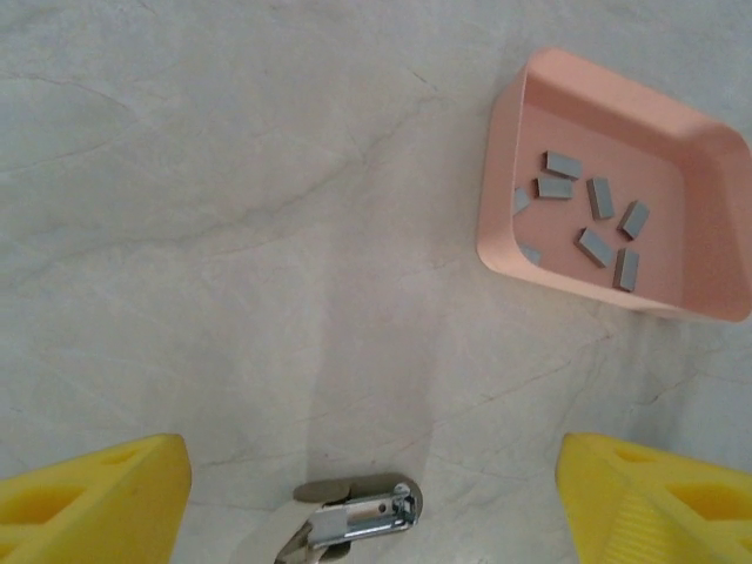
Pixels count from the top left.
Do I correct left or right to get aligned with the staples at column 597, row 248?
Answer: right
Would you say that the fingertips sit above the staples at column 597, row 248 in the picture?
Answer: no
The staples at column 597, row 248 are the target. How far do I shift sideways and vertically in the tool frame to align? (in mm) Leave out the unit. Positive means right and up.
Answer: [145, -36]
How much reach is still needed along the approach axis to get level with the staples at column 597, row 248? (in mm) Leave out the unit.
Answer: 205
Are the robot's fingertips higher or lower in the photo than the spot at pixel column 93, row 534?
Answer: higher
